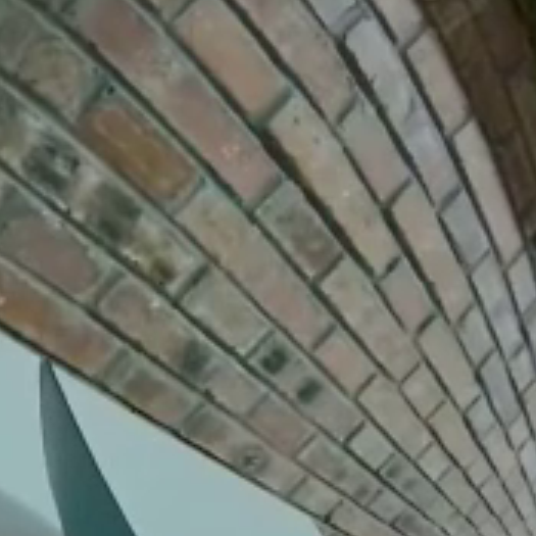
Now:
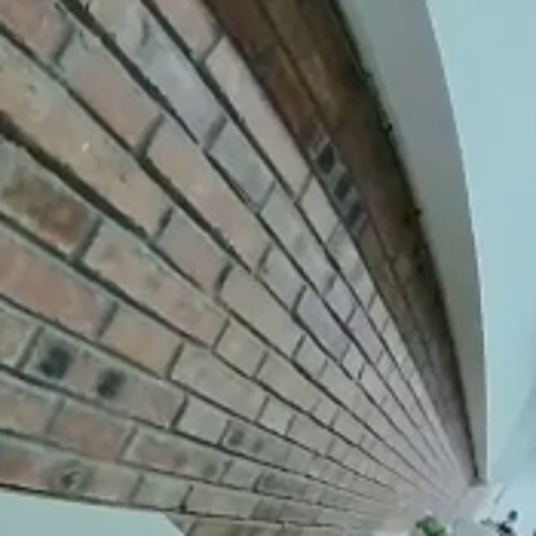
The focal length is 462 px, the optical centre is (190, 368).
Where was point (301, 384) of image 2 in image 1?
[465, 439]
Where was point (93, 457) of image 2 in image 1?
[274, 448]
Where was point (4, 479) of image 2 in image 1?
[202, 443]
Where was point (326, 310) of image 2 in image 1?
[506, 376]
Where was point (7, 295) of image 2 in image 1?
[256, 299]
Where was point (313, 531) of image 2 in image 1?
out of view
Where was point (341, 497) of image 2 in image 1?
out of view
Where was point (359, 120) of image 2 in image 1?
out of view
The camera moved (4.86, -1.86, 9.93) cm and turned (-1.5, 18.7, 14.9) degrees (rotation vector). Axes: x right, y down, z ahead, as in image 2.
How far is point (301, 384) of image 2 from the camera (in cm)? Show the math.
In image 1: (465, 439)
Lens distortion: too large to triangulate
Depth: about 82.3 cm
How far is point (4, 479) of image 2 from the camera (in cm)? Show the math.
In image 1: (202, 443)
Lens distortion: too large to triangulate
Depth: about 46.2 cm
